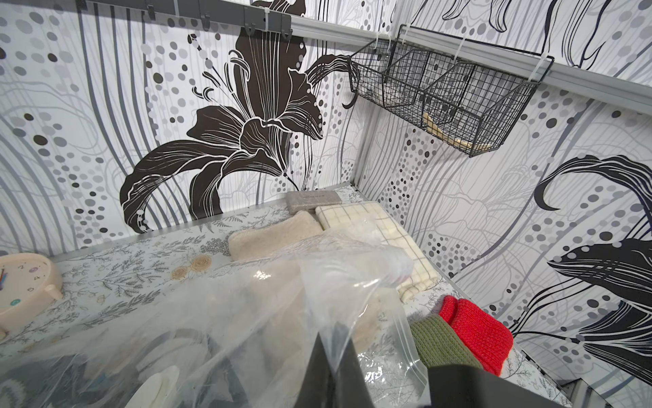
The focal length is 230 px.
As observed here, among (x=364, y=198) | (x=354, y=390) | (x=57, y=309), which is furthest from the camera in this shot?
(x=364, y=198)

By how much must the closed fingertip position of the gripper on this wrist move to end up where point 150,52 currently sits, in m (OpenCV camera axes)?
(-0.303, -0.291, 0.290)

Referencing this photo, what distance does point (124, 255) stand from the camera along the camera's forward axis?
0.47 m

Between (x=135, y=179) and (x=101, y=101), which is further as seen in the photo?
(x=135, y=179)

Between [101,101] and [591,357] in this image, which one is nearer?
[101,101]

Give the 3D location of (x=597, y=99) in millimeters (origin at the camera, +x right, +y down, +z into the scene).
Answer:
(431, -160, 370)

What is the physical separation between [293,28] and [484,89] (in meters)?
0.41

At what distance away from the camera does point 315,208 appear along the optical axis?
0.62 metres

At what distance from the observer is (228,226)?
585 millimetres

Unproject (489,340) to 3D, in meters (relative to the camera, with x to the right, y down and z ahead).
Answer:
(0.308, 0.244, 0.443)

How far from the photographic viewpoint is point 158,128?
451 mm

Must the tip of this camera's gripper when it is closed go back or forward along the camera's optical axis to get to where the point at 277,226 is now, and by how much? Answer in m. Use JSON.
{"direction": "forward", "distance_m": 0.468}

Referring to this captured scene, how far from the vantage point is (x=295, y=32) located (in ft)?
1.51

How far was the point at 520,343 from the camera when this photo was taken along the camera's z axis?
554mm

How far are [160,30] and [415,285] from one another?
67.3 centimetres

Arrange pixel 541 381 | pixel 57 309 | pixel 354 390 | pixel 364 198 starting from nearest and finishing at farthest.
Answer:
pixel 354 390, pixel 57 309, pixel 541 381, pixel 364 198

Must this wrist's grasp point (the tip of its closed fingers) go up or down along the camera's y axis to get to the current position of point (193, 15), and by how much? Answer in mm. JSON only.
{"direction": "up", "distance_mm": 328}

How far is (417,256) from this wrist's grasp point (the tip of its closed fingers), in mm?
539

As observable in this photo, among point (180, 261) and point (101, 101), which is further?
point (180, 261)

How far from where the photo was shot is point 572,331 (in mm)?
469

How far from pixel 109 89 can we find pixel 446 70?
2.172ft

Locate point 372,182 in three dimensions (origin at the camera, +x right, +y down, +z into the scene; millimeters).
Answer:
(152, -76, 831)

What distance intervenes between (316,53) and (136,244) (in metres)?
0.57

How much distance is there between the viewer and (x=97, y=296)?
1.345 feet

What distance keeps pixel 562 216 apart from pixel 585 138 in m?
0.14

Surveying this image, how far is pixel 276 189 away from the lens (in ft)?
2.30

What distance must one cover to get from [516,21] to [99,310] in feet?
2.95
